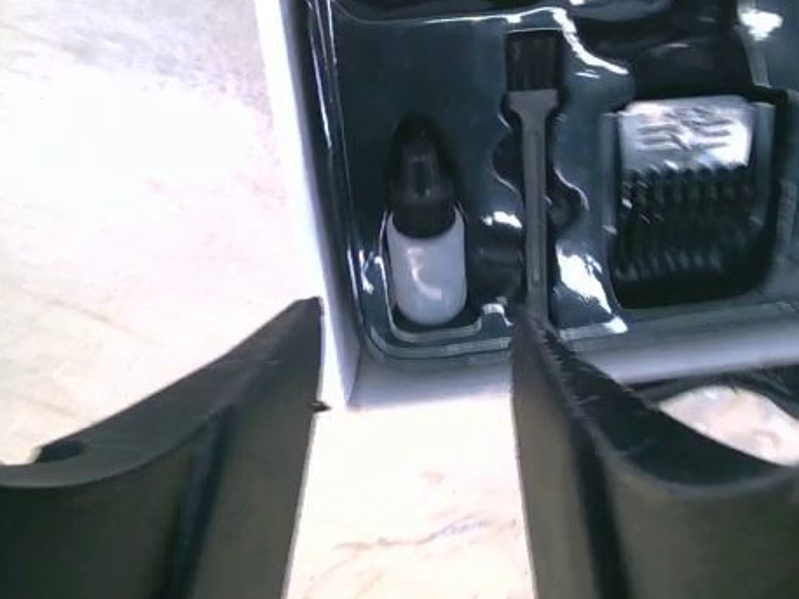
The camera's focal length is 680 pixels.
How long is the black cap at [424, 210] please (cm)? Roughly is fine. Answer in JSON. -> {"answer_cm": 3}
